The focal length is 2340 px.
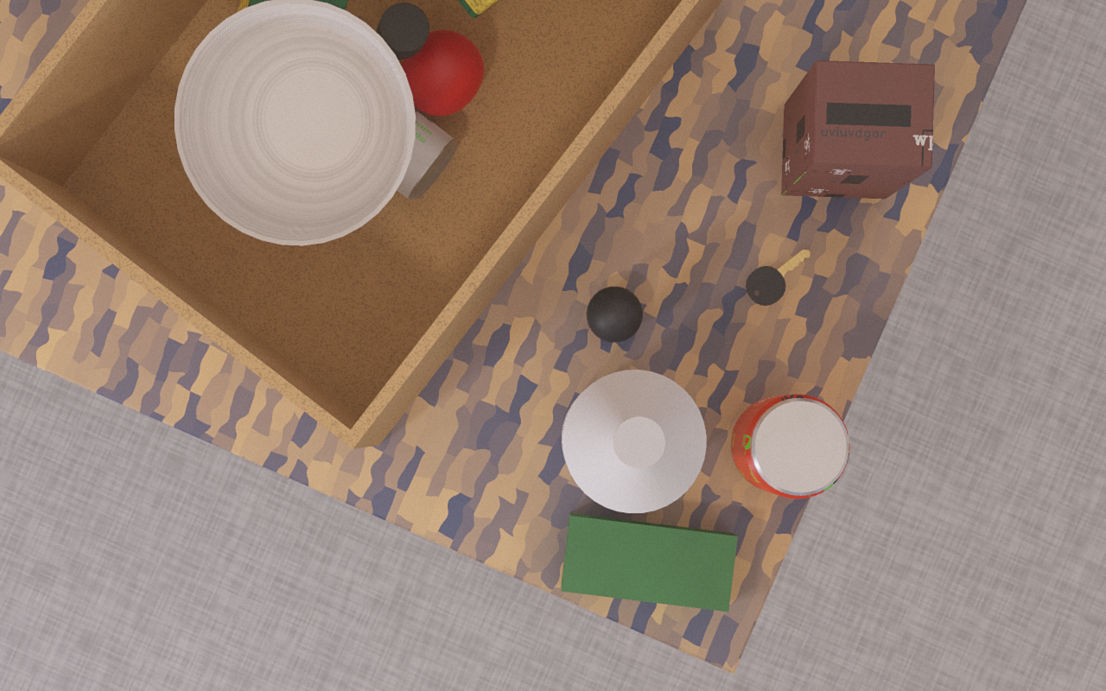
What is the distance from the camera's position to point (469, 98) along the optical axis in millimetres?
1630

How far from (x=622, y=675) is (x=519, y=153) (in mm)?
805

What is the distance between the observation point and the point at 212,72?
1.501 m

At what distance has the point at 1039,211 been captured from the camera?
233.1 centimetres

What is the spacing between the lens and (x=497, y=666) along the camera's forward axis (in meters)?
2.316

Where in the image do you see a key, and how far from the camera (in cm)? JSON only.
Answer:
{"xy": [772, 281], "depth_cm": 166.3}

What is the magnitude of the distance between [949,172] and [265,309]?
49.7 centimetres

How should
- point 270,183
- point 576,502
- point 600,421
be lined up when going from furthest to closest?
point 576,502, point 270,183, point 600,421

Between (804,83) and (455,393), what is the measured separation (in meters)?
0.338

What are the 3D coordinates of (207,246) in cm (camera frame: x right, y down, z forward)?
(-24.6, -7.0, 166.4)

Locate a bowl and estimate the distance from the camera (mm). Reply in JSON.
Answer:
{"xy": [295, 122], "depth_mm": 1529}

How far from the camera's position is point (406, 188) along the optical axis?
5.327ft

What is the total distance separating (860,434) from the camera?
2.323 m

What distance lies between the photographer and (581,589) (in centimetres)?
160.8

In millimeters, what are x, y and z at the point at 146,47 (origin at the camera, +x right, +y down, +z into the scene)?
(-280, -205, 1611)

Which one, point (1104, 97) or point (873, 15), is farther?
point (1104, 97)

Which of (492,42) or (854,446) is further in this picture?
(854,446)

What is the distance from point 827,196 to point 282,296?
1.293 feet

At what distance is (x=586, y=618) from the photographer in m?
2.318
